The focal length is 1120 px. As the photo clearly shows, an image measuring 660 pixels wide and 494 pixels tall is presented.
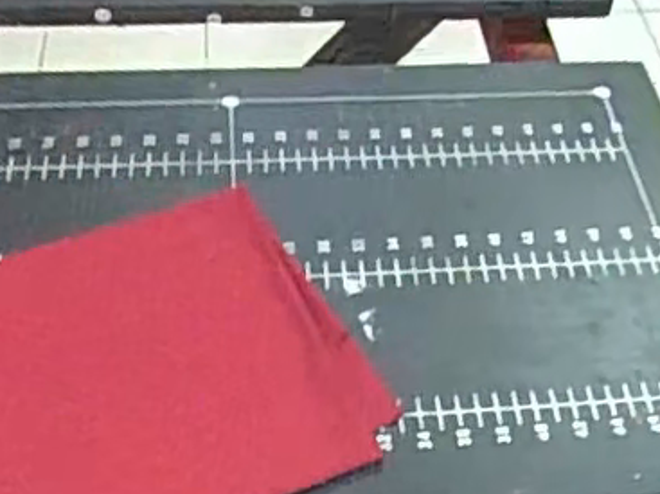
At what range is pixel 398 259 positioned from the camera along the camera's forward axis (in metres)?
0.649

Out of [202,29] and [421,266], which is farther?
[202,29]

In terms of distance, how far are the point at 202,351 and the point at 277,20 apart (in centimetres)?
33.8

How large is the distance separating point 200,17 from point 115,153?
0.589ft

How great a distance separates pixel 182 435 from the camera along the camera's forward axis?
59.2 cm

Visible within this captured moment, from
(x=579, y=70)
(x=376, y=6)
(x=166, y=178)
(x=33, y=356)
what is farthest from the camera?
(x=376, y=6)

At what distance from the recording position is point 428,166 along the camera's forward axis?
710 millimetres

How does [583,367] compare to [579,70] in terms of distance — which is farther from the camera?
[579,70]

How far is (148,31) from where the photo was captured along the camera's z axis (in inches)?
33.96

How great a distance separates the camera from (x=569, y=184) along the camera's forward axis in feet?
2.328

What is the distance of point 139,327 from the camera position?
621mm

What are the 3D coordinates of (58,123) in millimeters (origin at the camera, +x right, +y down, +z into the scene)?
(-172, -79, 739)

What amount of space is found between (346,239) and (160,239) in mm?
107

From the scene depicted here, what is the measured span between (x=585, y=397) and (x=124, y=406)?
0.792 ft

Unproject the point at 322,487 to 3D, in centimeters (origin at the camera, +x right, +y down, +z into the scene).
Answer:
(-0.3, 11.5, 53.5)

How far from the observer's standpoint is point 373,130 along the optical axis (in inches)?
29.16

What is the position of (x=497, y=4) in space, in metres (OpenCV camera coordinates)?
(0.130, -0.188, 0.869)

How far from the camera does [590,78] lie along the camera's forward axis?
2.548 ft

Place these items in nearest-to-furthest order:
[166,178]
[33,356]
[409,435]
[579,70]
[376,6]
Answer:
1. [409,435]
2. [33,356]
3. [166,178]
4. [579,70]
5. [376,6]

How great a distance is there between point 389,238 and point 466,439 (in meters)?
0.151

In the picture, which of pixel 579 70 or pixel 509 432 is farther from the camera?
pixel 579 70

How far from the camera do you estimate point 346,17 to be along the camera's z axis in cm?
87.7

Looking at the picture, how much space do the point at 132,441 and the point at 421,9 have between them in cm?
42.9
